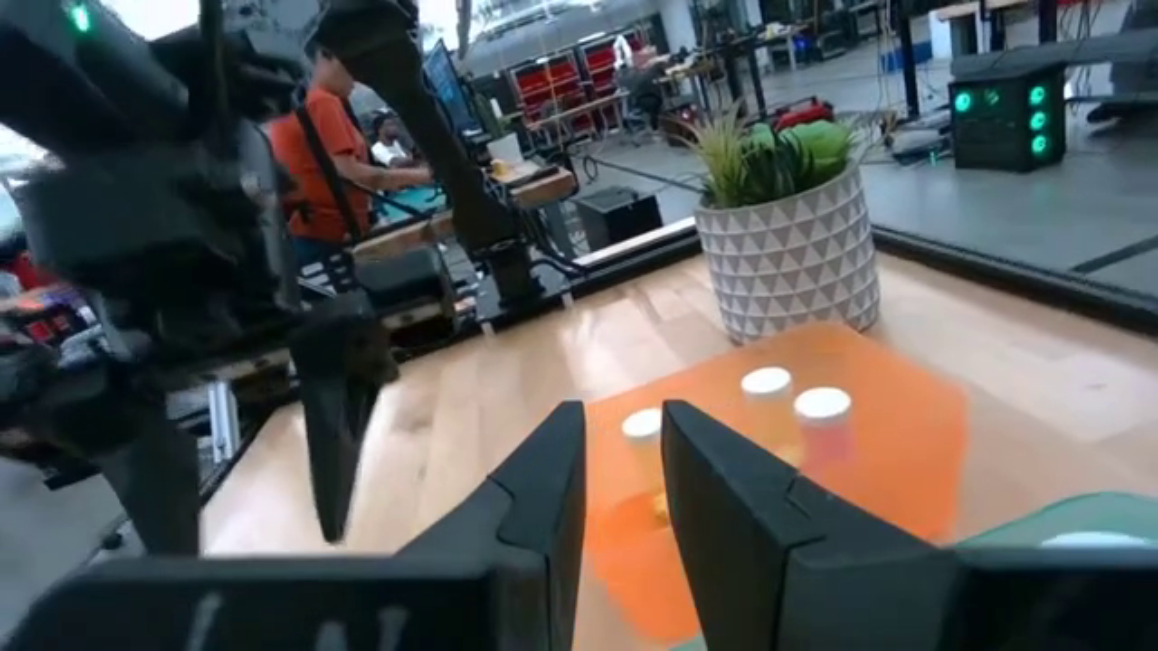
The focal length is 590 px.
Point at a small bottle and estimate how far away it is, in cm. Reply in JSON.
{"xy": [822, 405], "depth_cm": 29.4}
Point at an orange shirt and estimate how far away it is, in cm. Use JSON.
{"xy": [322, 216], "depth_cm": 202.5}
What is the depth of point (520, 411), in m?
0.536
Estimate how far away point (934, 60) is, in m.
4.073
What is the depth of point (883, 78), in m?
4.127
